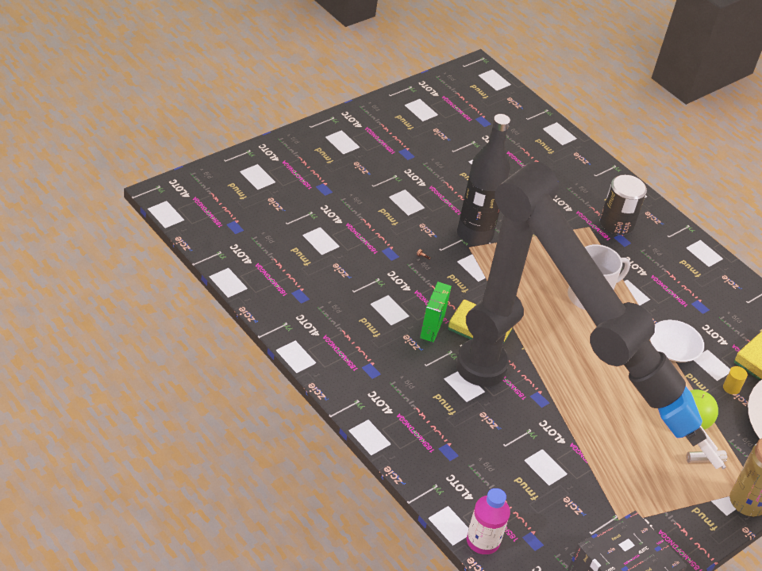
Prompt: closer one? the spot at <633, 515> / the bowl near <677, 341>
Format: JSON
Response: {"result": "spot at <633, 515>"}

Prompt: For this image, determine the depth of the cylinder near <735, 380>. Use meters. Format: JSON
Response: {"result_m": 2.61}

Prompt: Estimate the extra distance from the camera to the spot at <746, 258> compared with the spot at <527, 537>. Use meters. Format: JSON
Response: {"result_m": 1.72}

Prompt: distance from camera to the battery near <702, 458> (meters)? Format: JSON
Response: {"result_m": 2.50}

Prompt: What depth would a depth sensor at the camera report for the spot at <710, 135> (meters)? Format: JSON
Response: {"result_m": 4.46}

